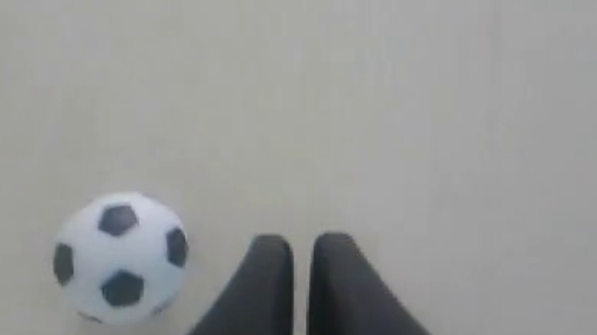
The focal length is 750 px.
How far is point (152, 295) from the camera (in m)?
0.191
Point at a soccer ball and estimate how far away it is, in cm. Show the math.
Position in the image: (123, 256)
Endpoints: (64, 293), (181, 223)
Apparent size = sqrt((181 - 64)^2 + (293 - 223)^2) = 136 px
Physical size ≈ 3.3 cm
Depth = focal length * physical size / apparent size = 750 * 3.3 / 136 = 18.2 cm
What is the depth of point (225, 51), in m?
0.232
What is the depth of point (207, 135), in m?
0.228
